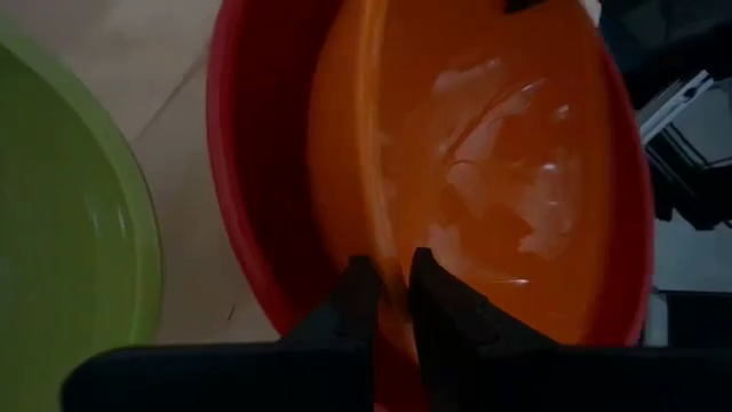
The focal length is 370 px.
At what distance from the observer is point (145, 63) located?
0.204 meters

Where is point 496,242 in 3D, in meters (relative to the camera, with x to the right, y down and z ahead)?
(0.068, 0.017, 0.198)

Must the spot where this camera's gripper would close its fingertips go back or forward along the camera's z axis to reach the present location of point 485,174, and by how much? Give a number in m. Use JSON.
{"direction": "forward", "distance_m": 0.095}

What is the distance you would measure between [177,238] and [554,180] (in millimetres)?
213

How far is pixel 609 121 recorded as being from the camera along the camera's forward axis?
216mm

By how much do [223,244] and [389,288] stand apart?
0.139 m

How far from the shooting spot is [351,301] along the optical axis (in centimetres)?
7.5

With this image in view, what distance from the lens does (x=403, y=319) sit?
0.100 metres

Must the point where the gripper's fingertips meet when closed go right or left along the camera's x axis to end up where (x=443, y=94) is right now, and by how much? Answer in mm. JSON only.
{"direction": "right", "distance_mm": 29}

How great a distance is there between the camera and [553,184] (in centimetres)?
21.4

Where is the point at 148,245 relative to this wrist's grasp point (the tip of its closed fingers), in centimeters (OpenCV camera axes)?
(-8.0, -0.8, 0.7)

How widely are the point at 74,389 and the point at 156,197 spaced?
181mm

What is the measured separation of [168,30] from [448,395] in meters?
0.240

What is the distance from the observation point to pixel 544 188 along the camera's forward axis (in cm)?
21.3

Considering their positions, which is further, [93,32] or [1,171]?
[93,32]

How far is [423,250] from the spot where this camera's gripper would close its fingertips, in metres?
0.009

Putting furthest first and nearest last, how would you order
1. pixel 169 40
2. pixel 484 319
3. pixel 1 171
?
1. pixel 169 40
2. pixel 1 171
3. pixel 484 319

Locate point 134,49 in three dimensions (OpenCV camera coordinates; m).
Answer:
(-0.130, -0.088, 0.202)

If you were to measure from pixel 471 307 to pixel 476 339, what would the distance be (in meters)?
0.012

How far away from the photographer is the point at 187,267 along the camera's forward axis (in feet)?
0.641

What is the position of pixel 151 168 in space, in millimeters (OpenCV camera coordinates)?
(-116, -22, 196)

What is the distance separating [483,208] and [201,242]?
15.4 cm

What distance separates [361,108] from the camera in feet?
0.330

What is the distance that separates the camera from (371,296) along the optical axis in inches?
3.05

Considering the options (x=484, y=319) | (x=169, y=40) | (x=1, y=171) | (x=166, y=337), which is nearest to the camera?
(x=484, y=319)

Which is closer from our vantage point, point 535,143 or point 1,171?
point 1,171
